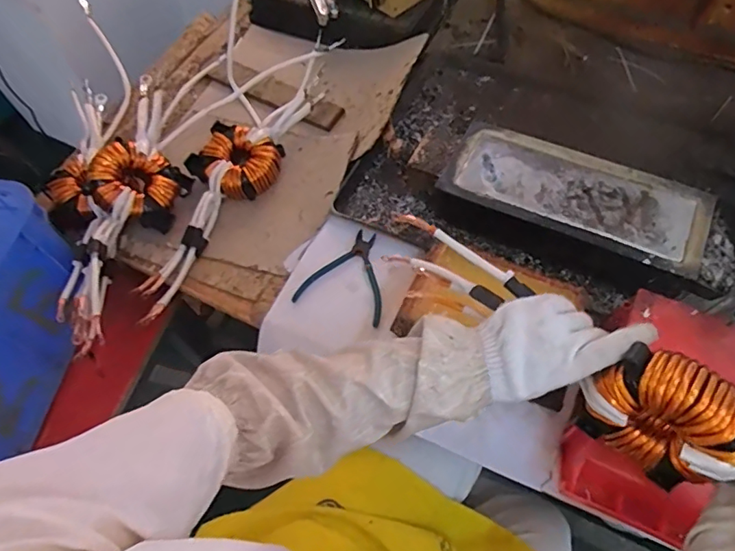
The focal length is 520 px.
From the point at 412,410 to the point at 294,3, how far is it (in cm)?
91.4

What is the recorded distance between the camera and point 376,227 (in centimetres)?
75.3

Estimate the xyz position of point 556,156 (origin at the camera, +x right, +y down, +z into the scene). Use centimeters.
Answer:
(26.5, -16.6, 70.5)

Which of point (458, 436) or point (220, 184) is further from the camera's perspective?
point (220, 184)

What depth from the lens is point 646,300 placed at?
55.4 cm

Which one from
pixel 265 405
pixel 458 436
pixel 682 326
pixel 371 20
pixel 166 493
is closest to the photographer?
pixel 166 493

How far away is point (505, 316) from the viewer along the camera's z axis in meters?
0.43

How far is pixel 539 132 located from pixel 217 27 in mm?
671

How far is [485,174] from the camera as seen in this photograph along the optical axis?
69.6cm

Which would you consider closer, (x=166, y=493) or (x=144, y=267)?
(x=166, y=493)

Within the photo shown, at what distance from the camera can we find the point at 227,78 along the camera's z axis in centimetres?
97.2

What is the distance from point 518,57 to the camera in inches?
37.13

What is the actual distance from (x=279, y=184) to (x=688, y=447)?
675 mm

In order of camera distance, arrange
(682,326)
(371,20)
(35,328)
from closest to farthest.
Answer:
1. (682,326)
2. (35,328)
3. (371,20)

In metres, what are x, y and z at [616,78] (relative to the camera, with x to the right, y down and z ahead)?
(0.435, -0.345, 0.875)

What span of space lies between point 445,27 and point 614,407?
0.83 meters

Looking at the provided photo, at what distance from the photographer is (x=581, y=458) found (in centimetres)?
50.8

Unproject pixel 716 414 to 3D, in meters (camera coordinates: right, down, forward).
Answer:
(0.252, 0.101, 0.356)

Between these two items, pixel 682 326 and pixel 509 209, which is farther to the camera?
pixel 509 209

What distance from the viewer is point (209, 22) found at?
1.05 m

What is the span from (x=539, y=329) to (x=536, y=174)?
33.7 cm

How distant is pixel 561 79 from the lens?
0.89 metres

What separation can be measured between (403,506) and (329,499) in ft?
0.30
